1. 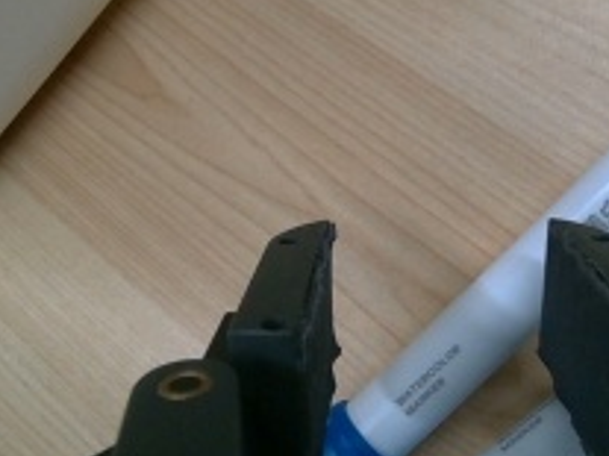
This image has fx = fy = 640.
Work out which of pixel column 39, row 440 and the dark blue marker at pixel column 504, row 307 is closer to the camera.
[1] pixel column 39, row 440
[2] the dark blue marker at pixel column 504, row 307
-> [2]
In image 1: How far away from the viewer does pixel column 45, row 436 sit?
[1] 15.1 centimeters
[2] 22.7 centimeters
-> [1]
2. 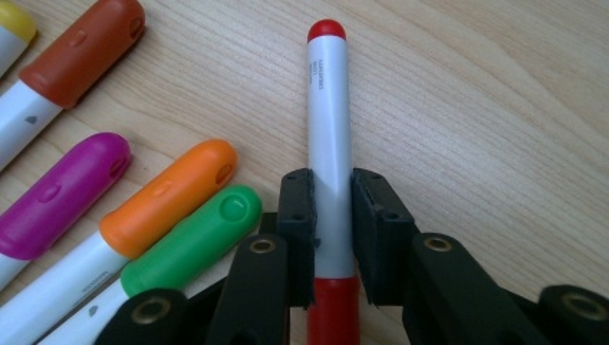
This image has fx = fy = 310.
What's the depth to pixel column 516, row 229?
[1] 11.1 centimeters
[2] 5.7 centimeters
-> [1]
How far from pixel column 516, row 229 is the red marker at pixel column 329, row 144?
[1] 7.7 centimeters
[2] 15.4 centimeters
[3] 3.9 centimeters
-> [1]
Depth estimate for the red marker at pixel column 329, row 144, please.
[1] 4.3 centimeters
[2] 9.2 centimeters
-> [2]
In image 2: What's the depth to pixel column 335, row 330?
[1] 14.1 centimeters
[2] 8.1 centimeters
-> [2]
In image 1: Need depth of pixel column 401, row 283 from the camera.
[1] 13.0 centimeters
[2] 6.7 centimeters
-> [1]
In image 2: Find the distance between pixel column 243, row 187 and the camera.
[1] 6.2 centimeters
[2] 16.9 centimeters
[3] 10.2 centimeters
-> [3]
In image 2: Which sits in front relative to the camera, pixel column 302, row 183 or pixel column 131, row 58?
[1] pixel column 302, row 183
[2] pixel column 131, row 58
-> [1]
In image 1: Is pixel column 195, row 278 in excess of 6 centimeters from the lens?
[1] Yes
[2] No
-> [1]
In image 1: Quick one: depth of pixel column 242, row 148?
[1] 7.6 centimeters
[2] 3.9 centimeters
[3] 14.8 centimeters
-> [3]
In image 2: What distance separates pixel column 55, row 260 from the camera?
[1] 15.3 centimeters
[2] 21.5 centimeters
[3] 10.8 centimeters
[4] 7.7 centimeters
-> [3]
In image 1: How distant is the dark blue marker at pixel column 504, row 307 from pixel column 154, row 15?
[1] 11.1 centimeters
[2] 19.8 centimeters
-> [1]
